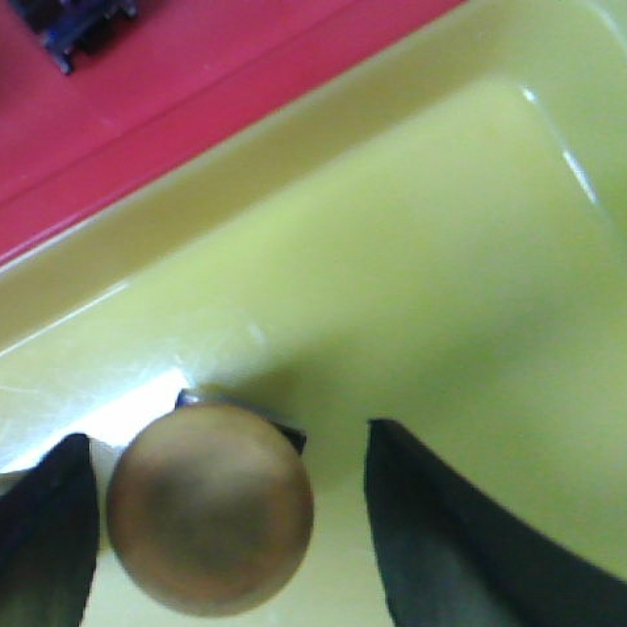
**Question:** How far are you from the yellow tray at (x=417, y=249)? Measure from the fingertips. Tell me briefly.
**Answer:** Right now, the yellow tray at (x=417, y=249) is 0.107 meters from the gripper tips.

